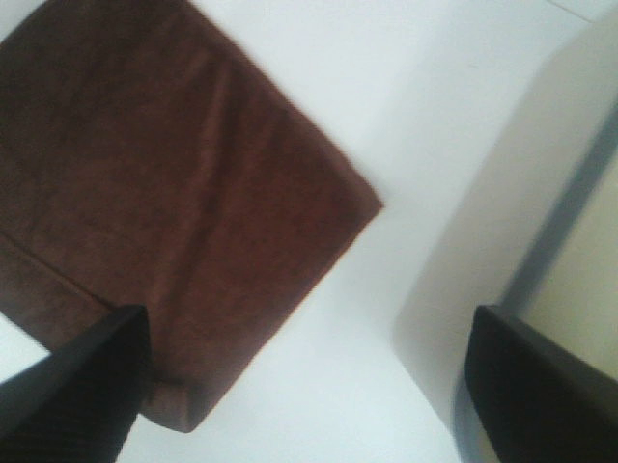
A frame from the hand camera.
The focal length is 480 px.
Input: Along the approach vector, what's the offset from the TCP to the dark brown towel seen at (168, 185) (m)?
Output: 0.253 m.
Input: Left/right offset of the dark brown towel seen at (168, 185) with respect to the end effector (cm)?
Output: Left: 10.2 cm.
